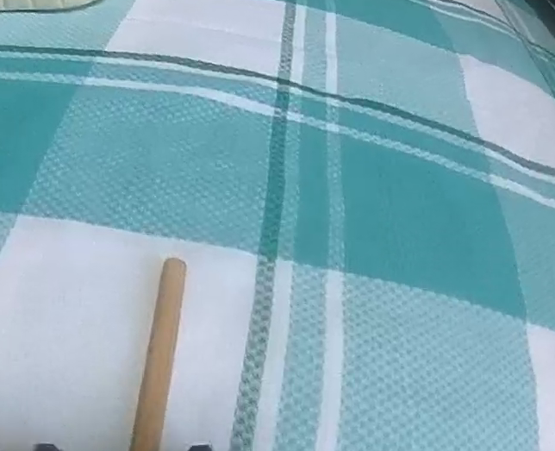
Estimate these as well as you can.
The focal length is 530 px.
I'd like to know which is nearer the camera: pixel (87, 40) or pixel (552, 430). Pixel (552, 430).
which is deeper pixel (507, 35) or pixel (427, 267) Pixel (507, 35).
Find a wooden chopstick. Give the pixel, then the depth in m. (150, 404), 0.12 meters
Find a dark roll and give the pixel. I can't answer that: there isn't a dark roll in the photo.
